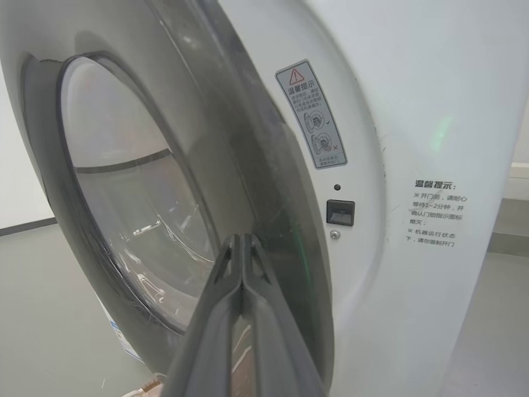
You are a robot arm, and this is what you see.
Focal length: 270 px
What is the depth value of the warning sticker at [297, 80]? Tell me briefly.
In this image, the depth of the warning sticker at [297, 80] is roughly 21.8 cm.
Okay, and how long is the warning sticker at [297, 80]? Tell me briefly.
The actual length of the warning sticker at [297, 80] is close to 8.9 cm.
